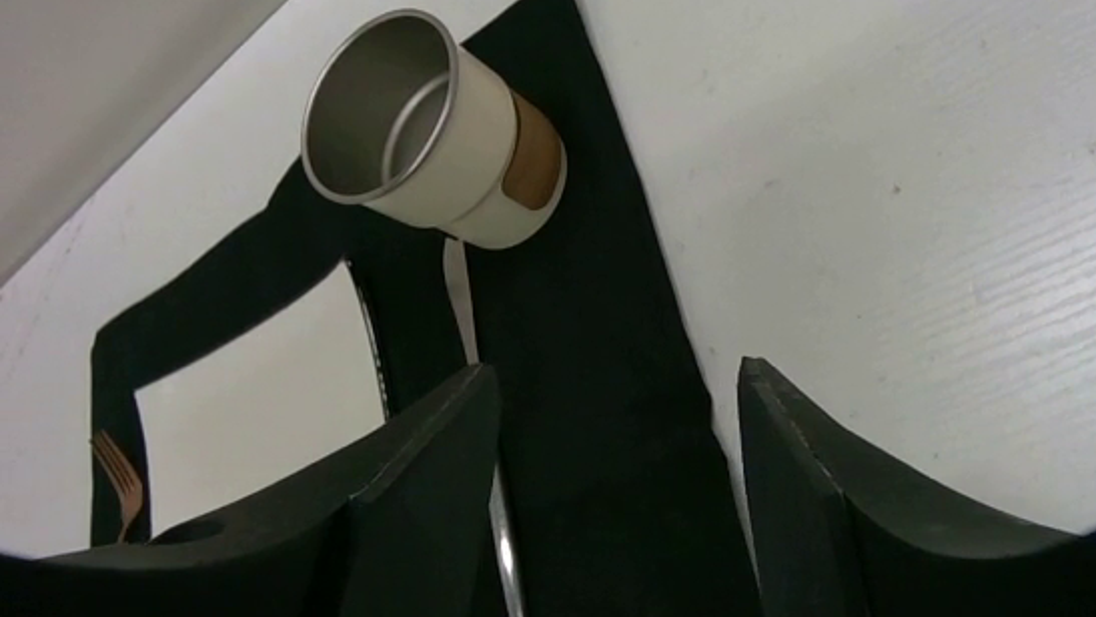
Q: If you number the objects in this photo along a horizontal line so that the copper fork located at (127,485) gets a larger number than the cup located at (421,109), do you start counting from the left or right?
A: Right.
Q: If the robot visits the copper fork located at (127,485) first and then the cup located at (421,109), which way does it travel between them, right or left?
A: Right.
